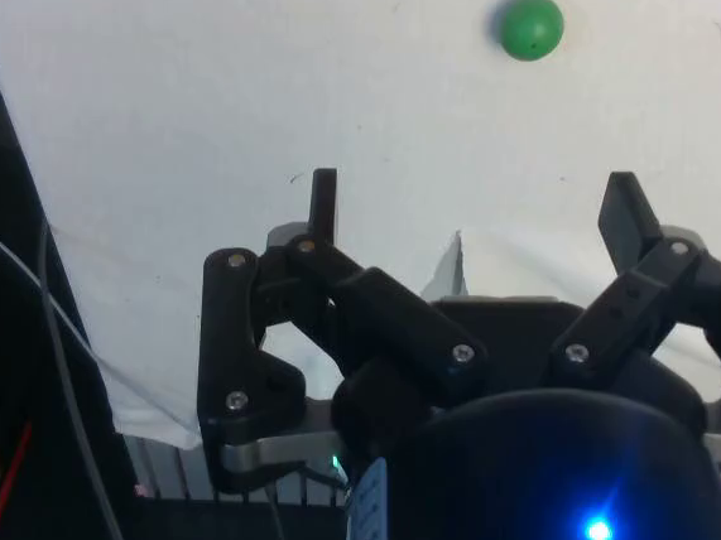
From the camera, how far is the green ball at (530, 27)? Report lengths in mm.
515 mm
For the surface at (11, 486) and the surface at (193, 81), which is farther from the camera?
the surface at (11, 486)
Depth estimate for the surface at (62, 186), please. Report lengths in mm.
682 mm
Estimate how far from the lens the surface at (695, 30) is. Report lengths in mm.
549 mm
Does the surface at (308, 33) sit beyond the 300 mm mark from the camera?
yes
